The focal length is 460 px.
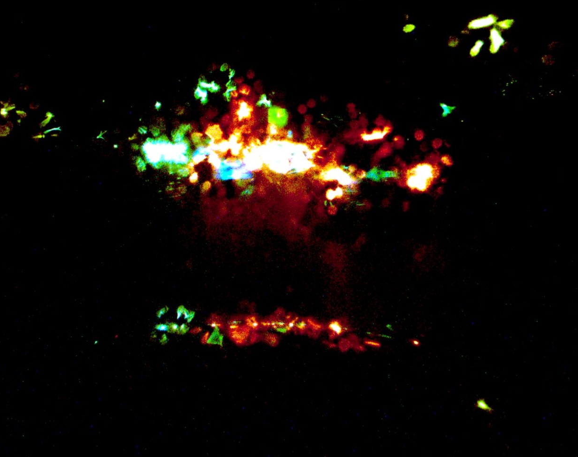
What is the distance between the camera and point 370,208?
8383 millimetres

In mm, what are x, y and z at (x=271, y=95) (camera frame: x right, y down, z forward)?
(-2124, -17445, 59738)

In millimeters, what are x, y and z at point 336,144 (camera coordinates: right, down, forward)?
(875, -1480, 8276)

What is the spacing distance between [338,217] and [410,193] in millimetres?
1317

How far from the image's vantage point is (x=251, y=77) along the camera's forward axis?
58864 millimetres

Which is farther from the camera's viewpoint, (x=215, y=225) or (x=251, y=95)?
(x=251, y=95)

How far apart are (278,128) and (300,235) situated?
5455 centimetres

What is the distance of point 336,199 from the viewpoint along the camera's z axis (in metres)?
8.39

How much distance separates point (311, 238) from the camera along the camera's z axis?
7625mm

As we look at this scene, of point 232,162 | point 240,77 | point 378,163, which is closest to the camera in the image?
point 378,163

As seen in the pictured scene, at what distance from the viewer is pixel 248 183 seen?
14476 mm

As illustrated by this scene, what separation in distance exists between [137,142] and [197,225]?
4630 centimetres

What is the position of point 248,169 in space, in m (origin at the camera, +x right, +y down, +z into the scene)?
(-1.25, -1.82, 14.39)

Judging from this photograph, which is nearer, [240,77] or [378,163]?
[378,163]

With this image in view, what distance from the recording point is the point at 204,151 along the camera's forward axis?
26843mm

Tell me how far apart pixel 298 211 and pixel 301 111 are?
52.3 metres

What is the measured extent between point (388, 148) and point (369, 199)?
961 millimetres

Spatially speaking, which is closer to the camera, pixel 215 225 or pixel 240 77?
pixel 215 225

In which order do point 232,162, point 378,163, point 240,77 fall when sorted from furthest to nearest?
point 240,77, point 232,162, point 378,163

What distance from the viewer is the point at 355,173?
833 centimetres

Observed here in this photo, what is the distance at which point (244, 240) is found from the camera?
290 inches

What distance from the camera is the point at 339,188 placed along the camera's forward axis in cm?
836

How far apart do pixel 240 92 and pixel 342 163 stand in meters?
54.2
